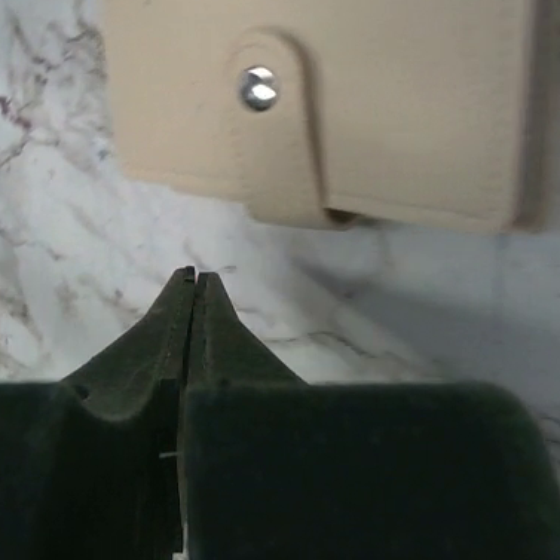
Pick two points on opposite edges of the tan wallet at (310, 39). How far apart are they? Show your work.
Actual span ≈ 10.7 cm
Edges: (106, 39), (559, 39)
Span in the image = 559 − 106 = 453 px
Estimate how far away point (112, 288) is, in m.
0.221
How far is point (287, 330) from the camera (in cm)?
17.0
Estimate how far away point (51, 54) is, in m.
0.209
